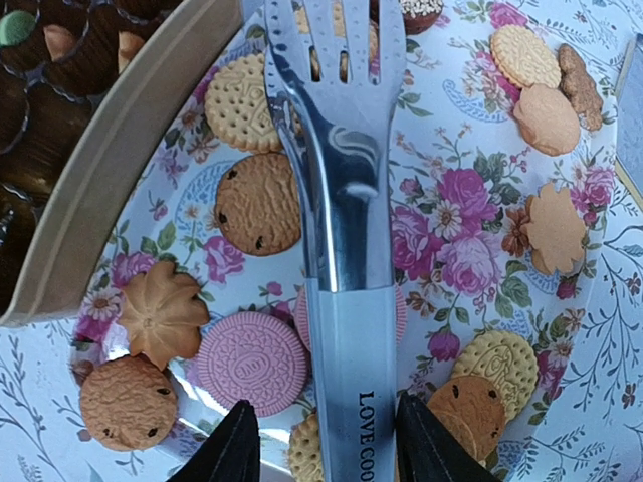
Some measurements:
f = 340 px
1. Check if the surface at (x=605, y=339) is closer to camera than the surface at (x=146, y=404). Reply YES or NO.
NO
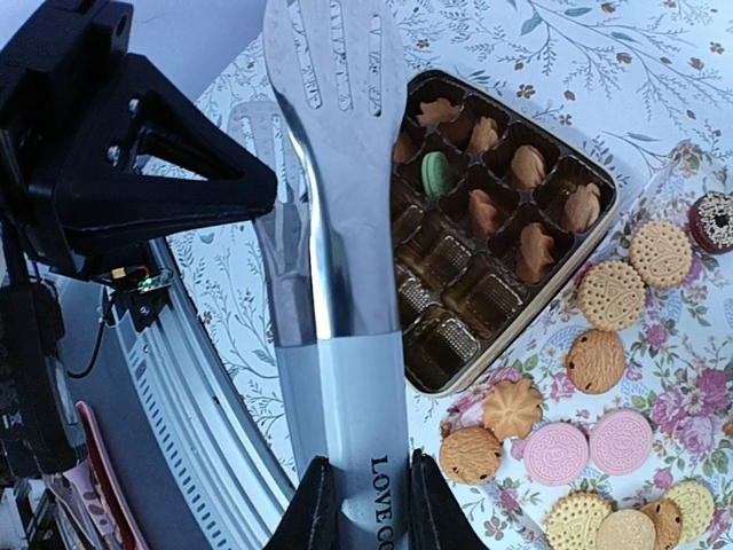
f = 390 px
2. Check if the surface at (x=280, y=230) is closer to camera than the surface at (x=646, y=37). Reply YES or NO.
YES
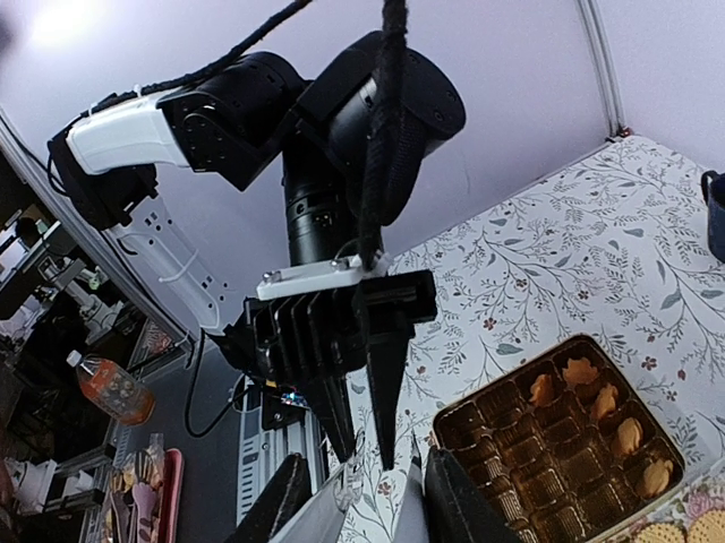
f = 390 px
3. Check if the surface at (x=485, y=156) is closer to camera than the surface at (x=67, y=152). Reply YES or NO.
NO
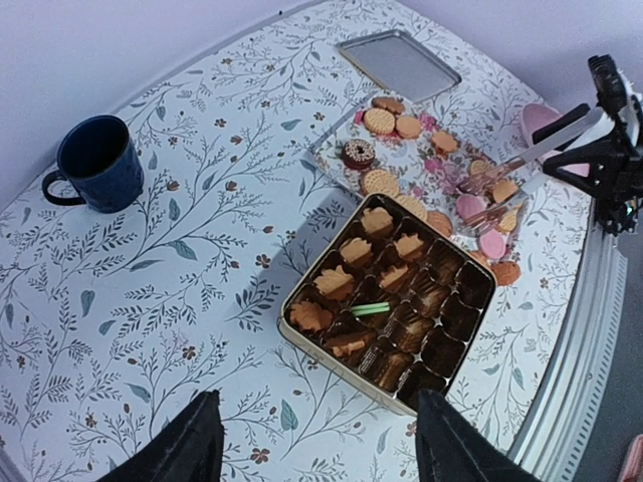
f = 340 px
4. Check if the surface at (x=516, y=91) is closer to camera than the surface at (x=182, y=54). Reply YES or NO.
NO
